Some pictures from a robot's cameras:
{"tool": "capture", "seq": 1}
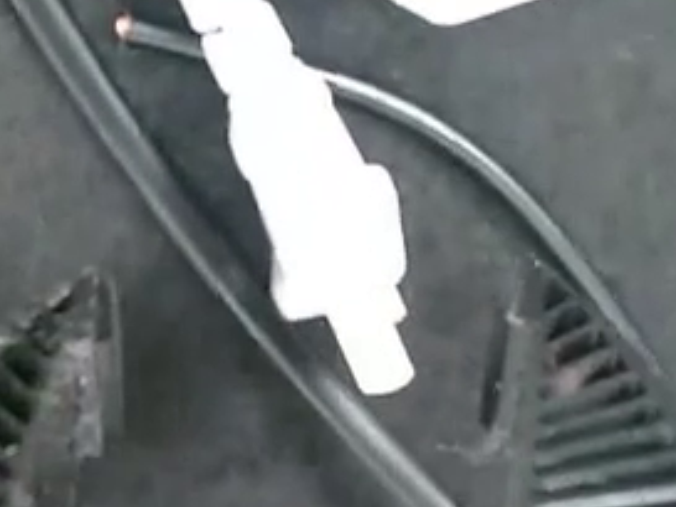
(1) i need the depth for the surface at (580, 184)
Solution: The surface at (580, 184) lies at roughly 15.3 centimeters from the camera.
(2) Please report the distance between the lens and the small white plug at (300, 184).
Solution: The range from the camera to the small white plug at (300, 184) is 12.6 centimeters.
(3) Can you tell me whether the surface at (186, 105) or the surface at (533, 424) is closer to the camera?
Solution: In this photo, of the surface at (186, 105) and the surface at (533, 424), the one closer to the camera is the surface at (533, 424).
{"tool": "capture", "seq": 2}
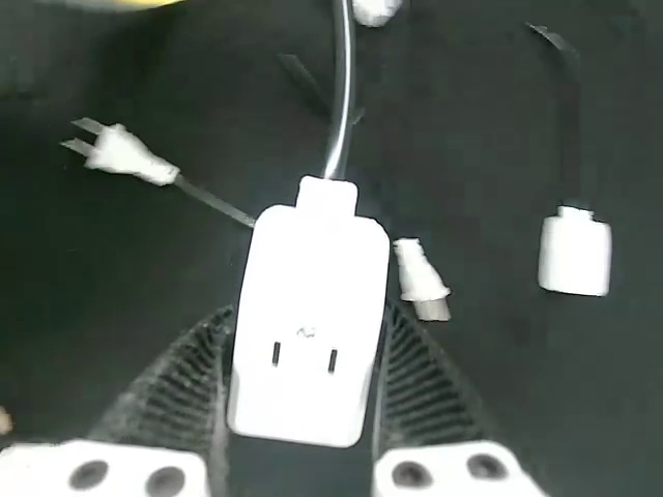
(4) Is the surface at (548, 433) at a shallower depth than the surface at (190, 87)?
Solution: No.
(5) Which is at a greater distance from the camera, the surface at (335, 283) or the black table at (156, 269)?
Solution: Of the pair the surface at (335, 283) and the black table at (156, 269), the one farther out is the black table at (156, 269).
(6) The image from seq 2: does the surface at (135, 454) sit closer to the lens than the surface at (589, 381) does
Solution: Yes.
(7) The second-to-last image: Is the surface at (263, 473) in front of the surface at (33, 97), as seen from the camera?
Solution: No.
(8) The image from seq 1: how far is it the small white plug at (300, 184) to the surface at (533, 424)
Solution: distance from the small white plug at (300, 184) to the surface at (533, 424) is roughly 3.7 centimeters
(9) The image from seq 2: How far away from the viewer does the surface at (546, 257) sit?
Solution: Relative to the camera, the surface at (546, 257) sits at a depth of 32.9 centimeters.
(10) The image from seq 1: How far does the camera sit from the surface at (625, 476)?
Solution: The depth of the surface at (625, 476) is 10.0 centimeters.
